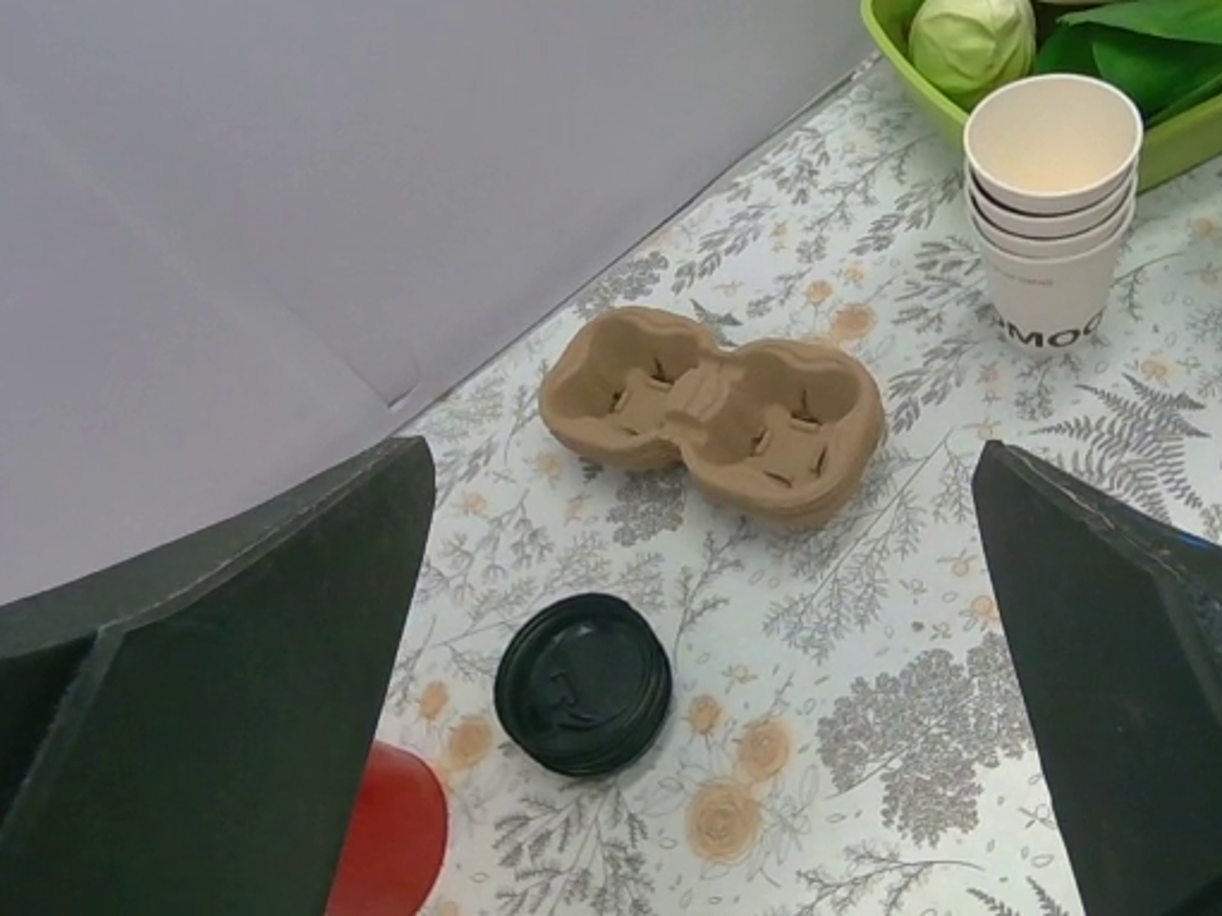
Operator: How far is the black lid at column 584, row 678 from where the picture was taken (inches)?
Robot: Estimated at 20.2 inches.
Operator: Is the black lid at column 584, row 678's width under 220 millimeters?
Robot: Yep
